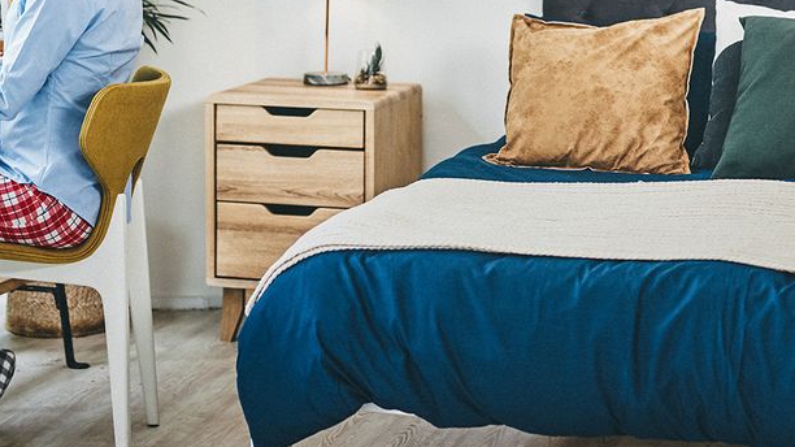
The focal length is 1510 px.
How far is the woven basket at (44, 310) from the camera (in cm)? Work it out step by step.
Endpoints: (5, 315), (103, 309)
Physical size ≈ 28.7 cm
Size in pixels = √((103 − 5)² + (315 − 309)²) = 98 px
Distance from the camera = focal length × physical size / size in pixels = 1510 × 28.7 / 98 = 442.2 cm
